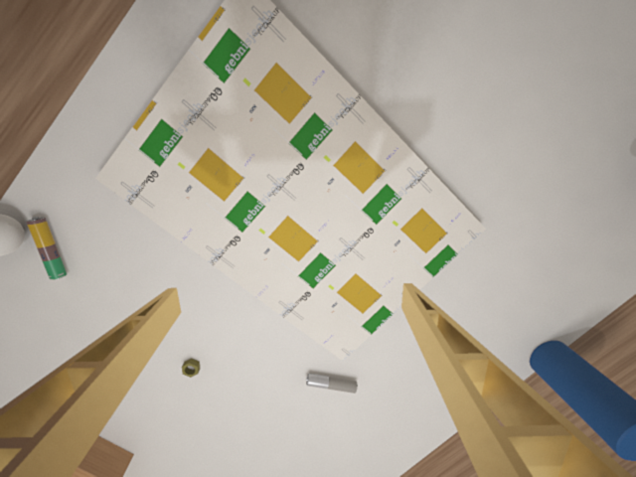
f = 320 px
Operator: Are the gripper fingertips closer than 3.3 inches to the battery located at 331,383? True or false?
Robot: False
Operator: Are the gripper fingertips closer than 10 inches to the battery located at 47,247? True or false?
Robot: True
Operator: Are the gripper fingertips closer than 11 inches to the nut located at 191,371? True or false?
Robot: True
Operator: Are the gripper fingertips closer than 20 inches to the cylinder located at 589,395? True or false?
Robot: True
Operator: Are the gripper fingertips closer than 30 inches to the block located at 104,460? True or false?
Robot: True
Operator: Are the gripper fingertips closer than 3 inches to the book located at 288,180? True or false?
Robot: False
